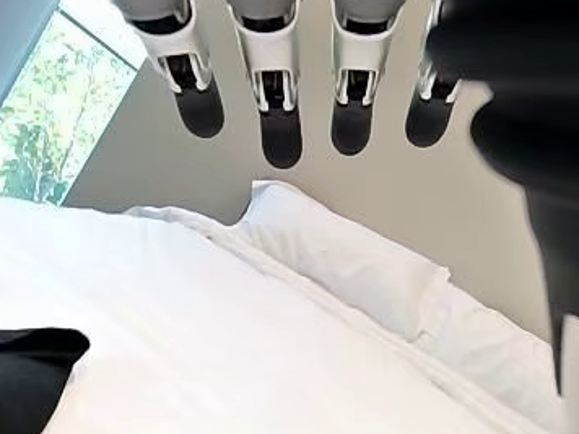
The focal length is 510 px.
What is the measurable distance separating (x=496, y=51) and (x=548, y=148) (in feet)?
0.04

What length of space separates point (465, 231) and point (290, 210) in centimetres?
35.4

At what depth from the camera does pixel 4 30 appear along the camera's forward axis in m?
1.31

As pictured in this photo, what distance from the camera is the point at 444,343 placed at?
860 mm

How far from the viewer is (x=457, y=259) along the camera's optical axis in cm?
98.5

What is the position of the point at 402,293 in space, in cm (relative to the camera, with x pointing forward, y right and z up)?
(89.0, 20.4, -13.8)

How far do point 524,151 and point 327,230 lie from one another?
885 mm

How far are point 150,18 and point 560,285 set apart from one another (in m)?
0.11

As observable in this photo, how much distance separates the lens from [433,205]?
1011 mm

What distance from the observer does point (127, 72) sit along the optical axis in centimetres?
137.4

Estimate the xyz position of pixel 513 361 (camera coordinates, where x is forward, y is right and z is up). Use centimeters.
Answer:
(83.5, 39.0, -25.3)

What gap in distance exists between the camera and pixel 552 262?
0.07 meters

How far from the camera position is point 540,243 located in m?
0.07

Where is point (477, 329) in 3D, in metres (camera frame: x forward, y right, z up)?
(0.868, 0.337, -0.201)

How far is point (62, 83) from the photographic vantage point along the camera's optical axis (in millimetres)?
1365

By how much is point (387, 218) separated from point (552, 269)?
97.5cm

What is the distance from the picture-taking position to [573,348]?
72 millimetres
